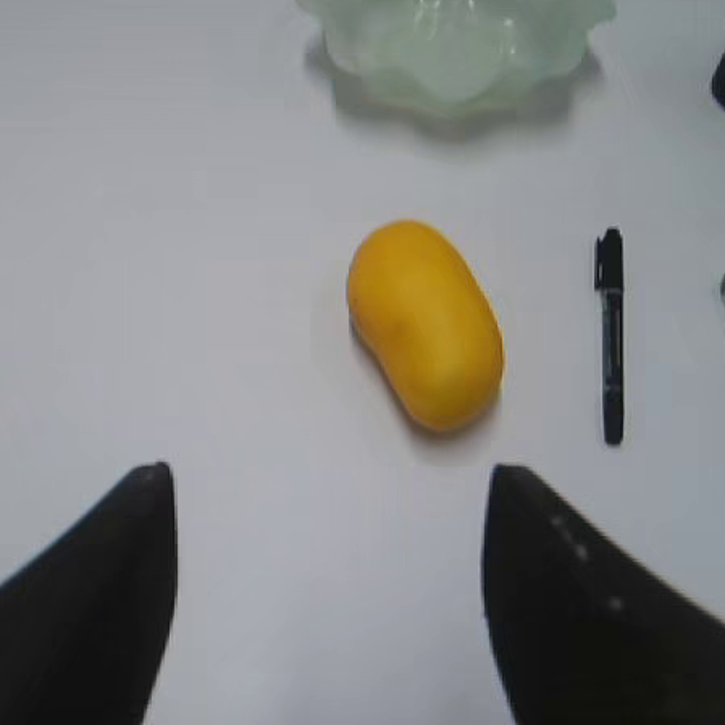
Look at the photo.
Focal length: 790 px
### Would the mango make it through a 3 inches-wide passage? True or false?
true

